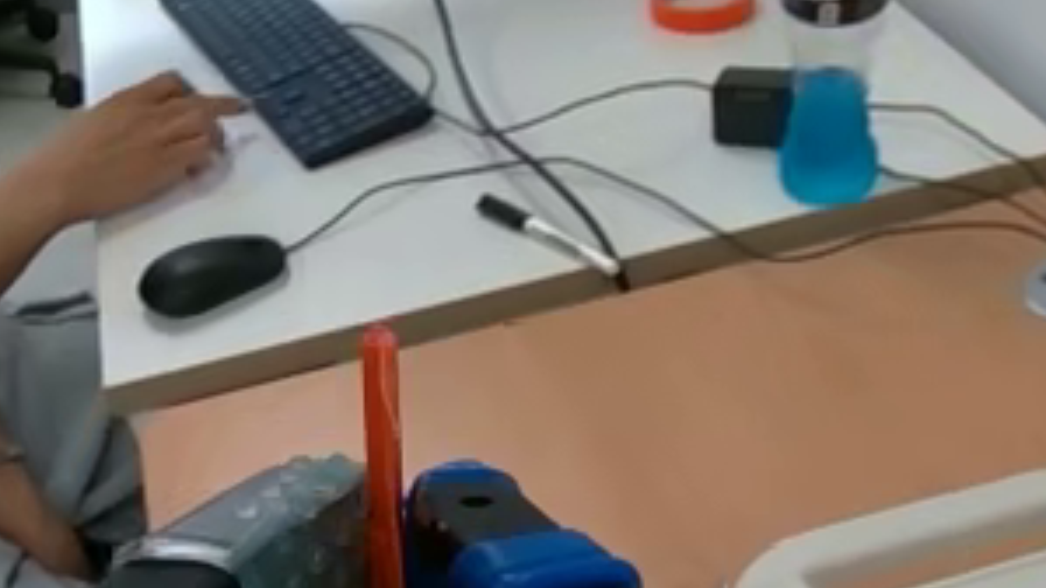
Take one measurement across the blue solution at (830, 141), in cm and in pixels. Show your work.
Physical size ≈ 9.0 cm
Edges: (830, 68), (830, 204)
Apparent size = 204 - 68 = 136 px
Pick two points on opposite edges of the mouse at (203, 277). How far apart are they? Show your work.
Physical size ≈ 10.0 cm
Edges: (145, 297), (285, 250)
Apparent size = sqrt((285 - 145)^2 + (297 - 250)^2) = 148 px
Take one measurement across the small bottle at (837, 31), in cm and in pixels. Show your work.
Physical size ≈ 5.3 cm
Edges: (791, 30), (875, 32)
Apparent size = sqrt((875 - 791)^2 + (32 - 30)^2) = 84 px
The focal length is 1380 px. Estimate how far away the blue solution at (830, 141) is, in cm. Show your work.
Depth = focal length * physical size / apparent size = 1380 * 9.0 / 136 = 91.3 cm
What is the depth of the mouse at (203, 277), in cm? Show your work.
Depth = focal length * physical size / apparent size = 1380 * 10.0 / 148 = 93.2 cm
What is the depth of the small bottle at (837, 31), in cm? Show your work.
Depth = focal length * physical size / apparent size = 1380 * 5.3 / 84 = 87.1 cm
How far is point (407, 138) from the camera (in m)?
1.066
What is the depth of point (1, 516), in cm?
107.3
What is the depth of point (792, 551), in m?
0.448
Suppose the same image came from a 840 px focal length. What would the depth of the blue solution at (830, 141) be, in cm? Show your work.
Depth = focal length * physical size / apparent size = 840 * 9.0 / 136 = 55.6 cm
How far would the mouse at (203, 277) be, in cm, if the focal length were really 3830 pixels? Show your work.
Depth = focal length * physical size / apparent size = 3830 * 10.0 / 148 = 258.8 cm
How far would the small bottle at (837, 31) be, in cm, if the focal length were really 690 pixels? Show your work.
Depth = focal length * physical size / apparent size = 690 * 5.3 / 84 = 43.5 cm
